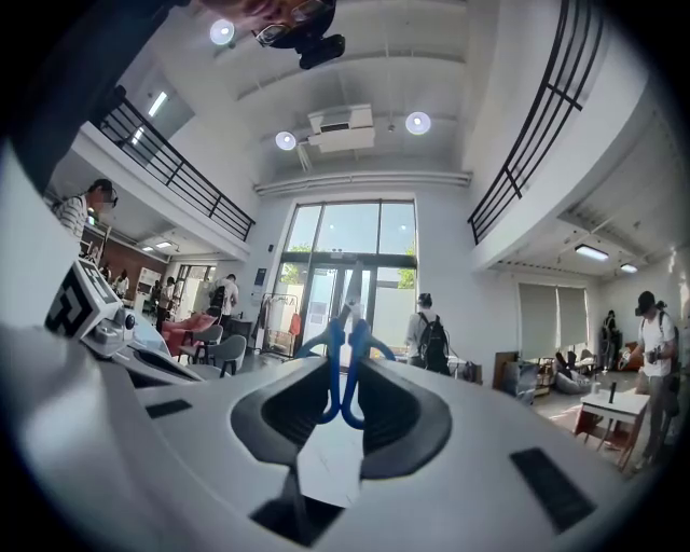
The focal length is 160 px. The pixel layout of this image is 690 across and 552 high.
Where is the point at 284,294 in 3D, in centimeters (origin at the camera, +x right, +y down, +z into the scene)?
(-159.2, 41.6, 389.0)

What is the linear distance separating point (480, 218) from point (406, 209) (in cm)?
187.0

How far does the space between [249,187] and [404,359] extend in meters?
5.847

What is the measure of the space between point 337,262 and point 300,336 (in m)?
1.974

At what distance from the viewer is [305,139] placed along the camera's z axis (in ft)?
11.420

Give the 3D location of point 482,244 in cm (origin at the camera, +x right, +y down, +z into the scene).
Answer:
(260.2, -66.0, 260.8)

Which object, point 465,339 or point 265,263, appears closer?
point 465,339

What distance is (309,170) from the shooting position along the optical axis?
4504mm

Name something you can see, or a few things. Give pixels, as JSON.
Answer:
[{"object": "scissors", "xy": [347, 360]}]

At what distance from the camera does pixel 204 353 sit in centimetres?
132.9

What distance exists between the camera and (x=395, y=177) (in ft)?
12.544

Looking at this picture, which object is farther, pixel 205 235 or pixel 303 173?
pixel 303 173

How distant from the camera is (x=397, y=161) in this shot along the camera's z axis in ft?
13.493

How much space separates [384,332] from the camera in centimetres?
333.8

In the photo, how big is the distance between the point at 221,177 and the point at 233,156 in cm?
75.2

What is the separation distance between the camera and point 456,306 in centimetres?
292.9

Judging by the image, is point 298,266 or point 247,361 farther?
point 298,266

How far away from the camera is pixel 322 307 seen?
3720 millimetres
